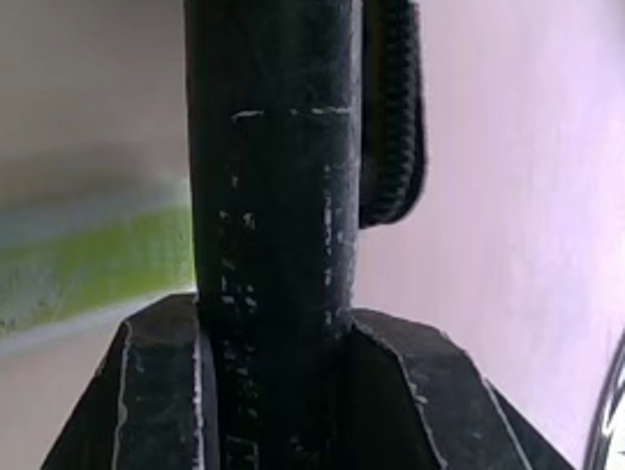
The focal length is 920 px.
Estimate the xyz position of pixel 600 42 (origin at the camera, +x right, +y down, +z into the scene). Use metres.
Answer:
(0.093, -0.063, 0.312)

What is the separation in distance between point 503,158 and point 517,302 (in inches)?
1.97

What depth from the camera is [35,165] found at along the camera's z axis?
14.9 cm

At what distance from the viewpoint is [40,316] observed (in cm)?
15.0

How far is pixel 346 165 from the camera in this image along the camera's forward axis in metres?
0.091

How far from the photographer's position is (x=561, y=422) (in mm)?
340

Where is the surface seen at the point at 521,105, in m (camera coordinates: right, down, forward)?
(0.061, -0.038, 0.278)

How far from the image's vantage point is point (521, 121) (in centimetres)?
28.0

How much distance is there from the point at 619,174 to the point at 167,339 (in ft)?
0.943

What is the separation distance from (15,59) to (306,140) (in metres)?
0.076

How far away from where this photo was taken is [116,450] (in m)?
0.067

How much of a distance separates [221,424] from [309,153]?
0.029m

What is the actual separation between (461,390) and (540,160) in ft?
0.734

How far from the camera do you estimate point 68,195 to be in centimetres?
15.4

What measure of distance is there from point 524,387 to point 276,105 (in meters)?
0.247

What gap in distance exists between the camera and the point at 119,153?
16.1cm

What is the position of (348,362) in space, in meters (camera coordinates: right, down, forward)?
(0.003, 0.013, 0.094)

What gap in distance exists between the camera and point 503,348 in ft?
0.973
